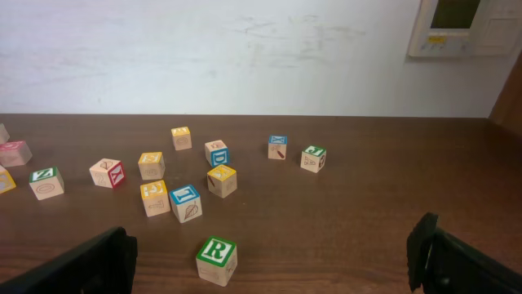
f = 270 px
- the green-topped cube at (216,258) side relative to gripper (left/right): left
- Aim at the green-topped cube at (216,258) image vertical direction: down
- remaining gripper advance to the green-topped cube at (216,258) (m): 0.111
